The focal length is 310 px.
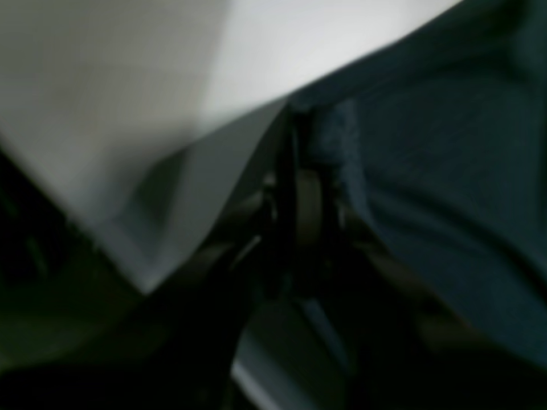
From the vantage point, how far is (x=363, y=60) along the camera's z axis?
17.6cm

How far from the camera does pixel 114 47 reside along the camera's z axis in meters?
0.134

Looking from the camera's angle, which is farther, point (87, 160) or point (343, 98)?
point (343, 98)

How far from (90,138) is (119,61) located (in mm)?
35

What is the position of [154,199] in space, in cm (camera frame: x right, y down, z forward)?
(-5.5, -0.2, 14.8)

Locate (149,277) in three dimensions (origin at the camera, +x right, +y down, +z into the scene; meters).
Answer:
(-0.059, 0.035, 0.151)

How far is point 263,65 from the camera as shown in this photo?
157 millimetres

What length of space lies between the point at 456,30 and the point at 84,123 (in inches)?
8.51

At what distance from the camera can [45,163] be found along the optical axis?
132 millimetres

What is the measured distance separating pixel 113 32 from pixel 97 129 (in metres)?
0.040

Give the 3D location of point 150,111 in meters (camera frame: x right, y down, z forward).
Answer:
(-0.054, -0.042, 0.142)

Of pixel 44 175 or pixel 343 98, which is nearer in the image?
pixel 44 175

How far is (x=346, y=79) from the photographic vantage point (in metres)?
0.173

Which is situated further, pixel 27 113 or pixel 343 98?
pixel 343 98

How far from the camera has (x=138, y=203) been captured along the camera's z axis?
14.6 cm

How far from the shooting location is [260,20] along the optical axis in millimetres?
153

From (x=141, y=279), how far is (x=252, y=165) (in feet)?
0.252

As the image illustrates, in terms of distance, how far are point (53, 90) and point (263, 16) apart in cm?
9.8

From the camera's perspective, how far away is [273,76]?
0.524 feet

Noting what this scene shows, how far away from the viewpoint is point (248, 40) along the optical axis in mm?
153

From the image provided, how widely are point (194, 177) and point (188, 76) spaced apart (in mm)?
47
